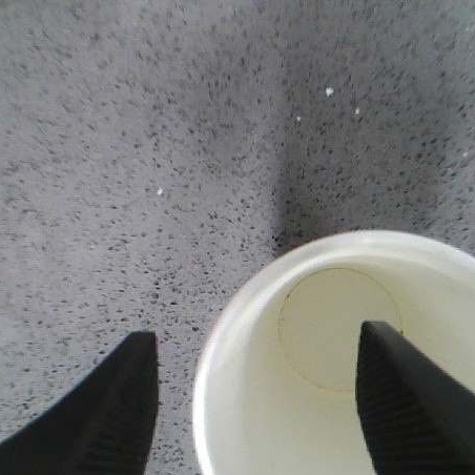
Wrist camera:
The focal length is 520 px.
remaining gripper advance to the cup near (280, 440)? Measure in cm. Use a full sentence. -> The fingertips would come level with the cup near (280, 440) after a forward move of 3.2 cm.
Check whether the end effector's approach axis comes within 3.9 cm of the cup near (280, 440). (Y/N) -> N
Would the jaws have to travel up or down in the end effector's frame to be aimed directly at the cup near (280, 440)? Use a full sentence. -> For pointing at the cup near (280, 440), the required vertical shift in gripper coordinates is down.
